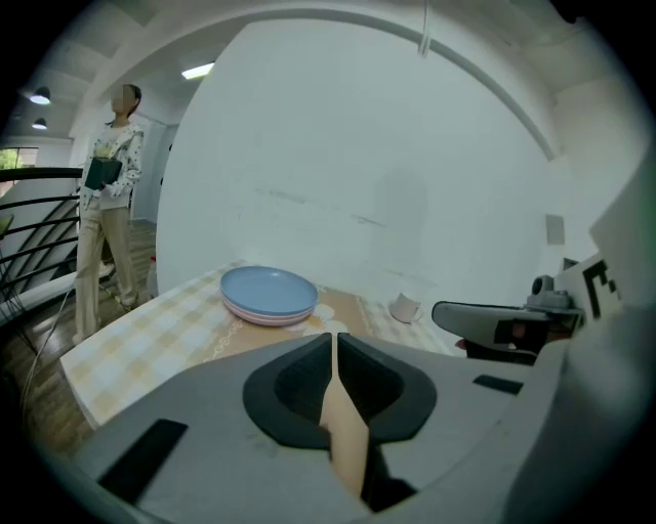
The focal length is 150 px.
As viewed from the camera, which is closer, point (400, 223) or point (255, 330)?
point (255, 330)

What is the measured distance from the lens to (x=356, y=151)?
47.1 centimetres

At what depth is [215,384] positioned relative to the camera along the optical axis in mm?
41

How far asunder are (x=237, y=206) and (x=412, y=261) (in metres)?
0.71

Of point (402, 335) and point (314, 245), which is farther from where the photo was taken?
point (314, 245)

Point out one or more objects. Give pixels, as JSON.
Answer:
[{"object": "ceiling strip light", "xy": [200, 73]}]

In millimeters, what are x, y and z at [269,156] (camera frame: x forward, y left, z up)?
(475, 225, 379)

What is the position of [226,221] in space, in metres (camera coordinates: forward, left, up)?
(0.533, 0.415, 0.154)

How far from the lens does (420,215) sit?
0.52 meters

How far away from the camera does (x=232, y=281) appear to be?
0.36m

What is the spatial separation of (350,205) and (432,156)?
0.39m

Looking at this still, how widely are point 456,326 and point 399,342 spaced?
30.6 centimetres

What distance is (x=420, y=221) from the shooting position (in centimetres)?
52.8

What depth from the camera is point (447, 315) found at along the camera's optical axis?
134mm

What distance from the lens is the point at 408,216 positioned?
0.53 m

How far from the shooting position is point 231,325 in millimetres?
263

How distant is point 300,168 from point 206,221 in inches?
17.50

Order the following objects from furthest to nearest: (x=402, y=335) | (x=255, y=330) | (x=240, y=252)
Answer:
(x=240, y=252), (x=402, y=335), (x=255, y=330)
